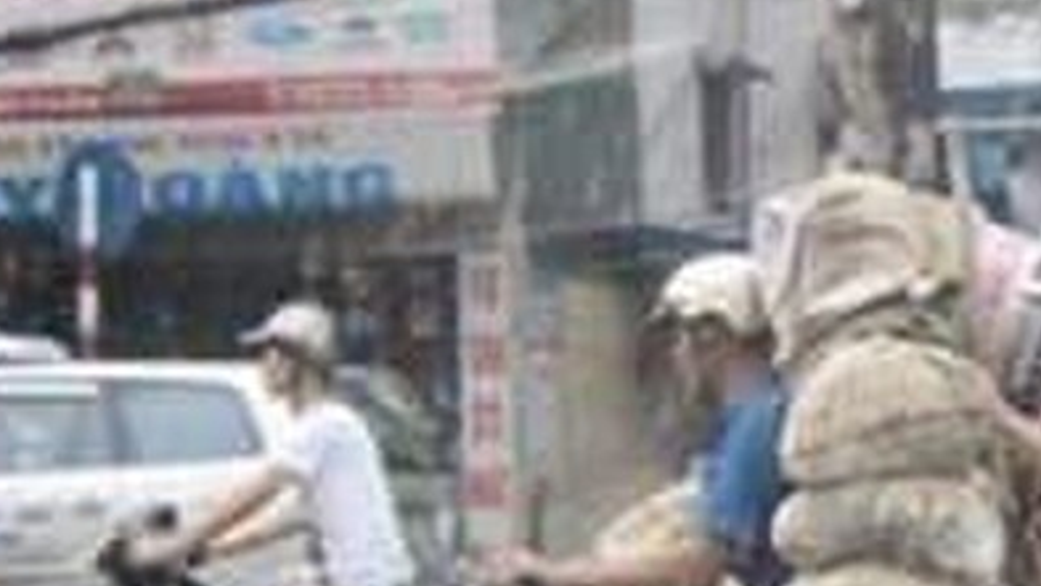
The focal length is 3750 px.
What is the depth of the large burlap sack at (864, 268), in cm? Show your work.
Edges: (753, 254), (974, 254)
Physical span: about 29.8 cm
Apparent span = 974 - 753 = 221 px
Depth = focal length * physical span / apparent span = 3750 * 29.8 / 221 = 505.7 cm
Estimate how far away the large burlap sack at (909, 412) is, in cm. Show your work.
Edges: (782, 434), (1010, 412)
Physical span: about 32.4 cm
Apparent span = sqrt((1010 - 782)^2 + (434 - 412)^2) = 229 px
Depth = focal length * physical span / apparent span = 3750 * 32.4 / 229 = 530.6 cm
